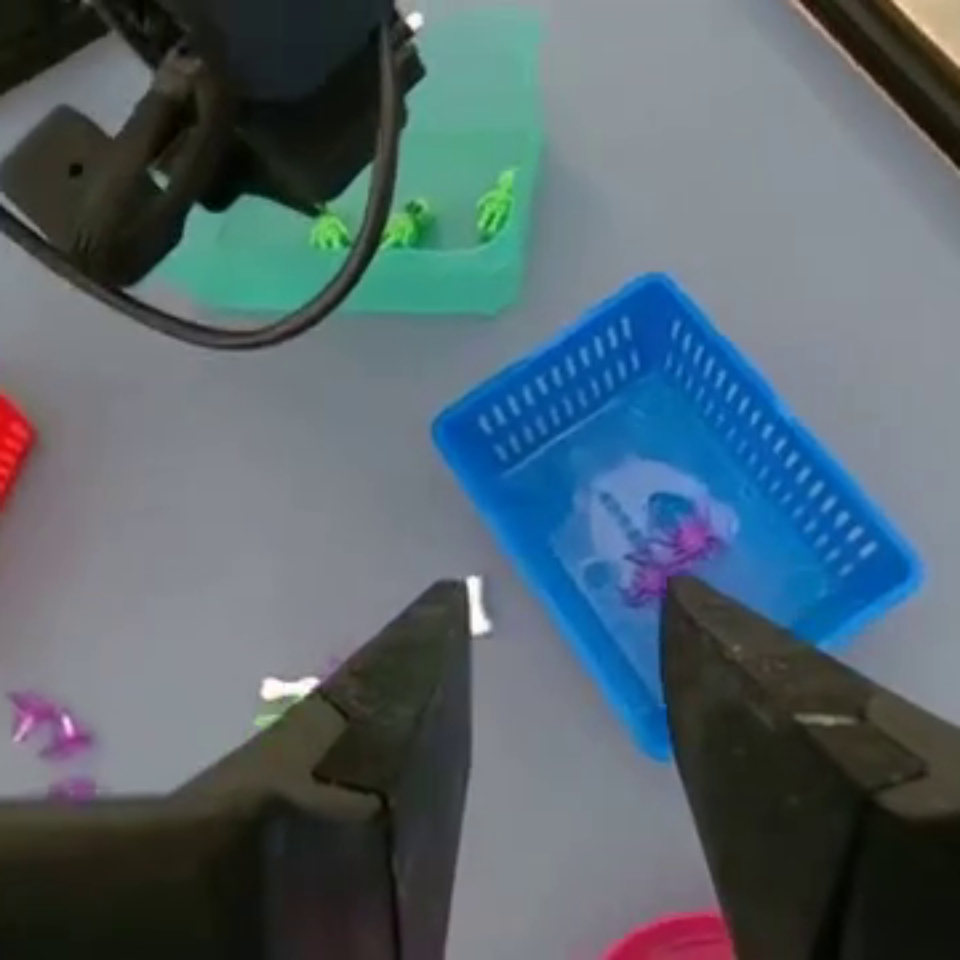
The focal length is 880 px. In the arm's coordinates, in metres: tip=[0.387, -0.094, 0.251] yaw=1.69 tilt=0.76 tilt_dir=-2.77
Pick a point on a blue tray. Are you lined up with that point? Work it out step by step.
Blue tray: pixel (630, 449)
Going straight down, the gripper lands at: (669, 741)
Error right in the picture ≈ -0.011 m
Error up in the picture ≈ 0.125 m
Picture right, in the arm's axes = (cos(yaw), sin(yaw)) = (cos(1.69), sin(1.69)) = (-0.119, 0.993)
Picture up, in the arm's axes = (-sin(yaw), cos(yaw)) = (-0.993, -0.119)
Move = error right · picture right + error up · picture up = -0.011 · (-0.119, 0.993) + 0.125 · (-0.993, -0.119) = (-0.123, -0.026) m
New position = tip + move = (0.387, -0.094) + (-0.123, -0.026) = (0.264, -0.120) m
Distance to move = √((-0.123)² + (-0.026)²) = 0.126 m
Lined up (within 0.02 m)? 0.126 ≥ 0.02, so no
